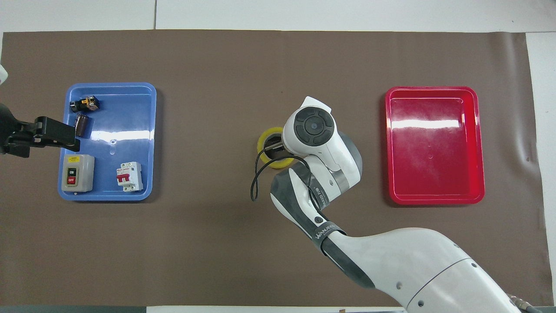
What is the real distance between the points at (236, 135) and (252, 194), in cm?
17.5
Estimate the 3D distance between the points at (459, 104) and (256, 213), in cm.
66.8
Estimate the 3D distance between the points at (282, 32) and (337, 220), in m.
0.576
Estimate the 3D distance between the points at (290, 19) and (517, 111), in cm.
72.9
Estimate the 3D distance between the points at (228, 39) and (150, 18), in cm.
25.4
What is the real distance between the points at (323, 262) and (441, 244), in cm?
48.3
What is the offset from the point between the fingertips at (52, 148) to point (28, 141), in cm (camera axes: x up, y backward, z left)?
0.8, 8.0, -2.6
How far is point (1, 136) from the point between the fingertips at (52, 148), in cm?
12.6
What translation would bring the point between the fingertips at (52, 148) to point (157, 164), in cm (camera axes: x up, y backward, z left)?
-3.7, -32.4, -5.0
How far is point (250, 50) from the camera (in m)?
0.891
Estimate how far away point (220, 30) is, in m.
0.896
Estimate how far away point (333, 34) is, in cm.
89.7
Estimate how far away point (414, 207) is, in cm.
83.6
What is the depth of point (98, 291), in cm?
80.9
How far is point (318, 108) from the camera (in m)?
0.506
